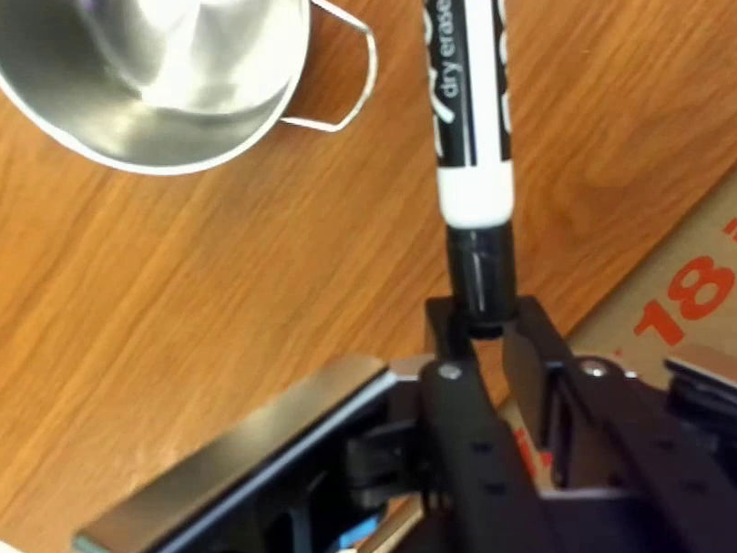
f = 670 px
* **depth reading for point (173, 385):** 0.311 m.
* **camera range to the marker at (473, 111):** 0.139 m.
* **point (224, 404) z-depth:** 0.314 m.
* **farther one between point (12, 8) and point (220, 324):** Point (220, 324).
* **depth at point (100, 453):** 0.329 m.
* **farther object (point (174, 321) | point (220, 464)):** Point (174, 321).
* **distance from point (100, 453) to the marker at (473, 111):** 0.271 m.
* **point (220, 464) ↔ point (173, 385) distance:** 0.221 m.
